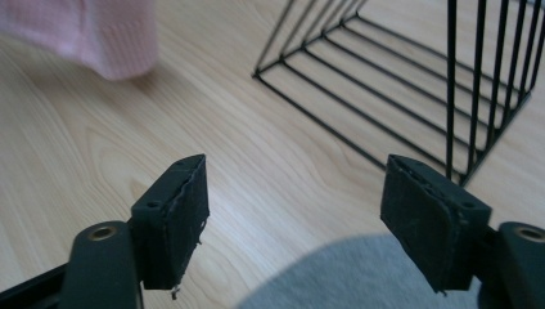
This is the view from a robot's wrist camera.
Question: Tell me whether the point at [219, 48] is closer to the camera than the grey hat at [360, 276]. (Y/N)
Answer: N

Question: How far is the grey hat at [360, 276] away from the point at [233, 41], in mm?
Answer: about 253 millimetres

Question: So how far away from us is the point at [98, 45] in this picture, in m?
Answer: about 0.220 metres

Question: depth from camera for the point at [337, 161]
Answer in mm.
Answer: about 208 millimetres

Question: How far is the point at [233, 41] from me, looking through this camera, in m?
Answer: about 0.298 metres

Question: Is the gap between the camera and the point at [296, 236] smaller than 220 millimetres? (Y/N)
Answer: Y

